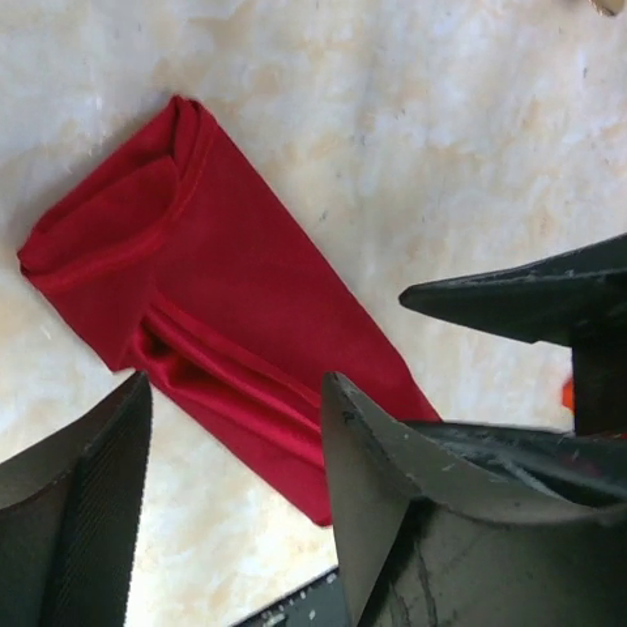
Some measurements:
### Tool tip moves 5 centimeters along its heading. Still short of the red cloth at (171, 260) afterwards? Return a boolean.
True

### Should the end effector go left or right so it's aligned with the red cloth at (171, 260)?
Left.

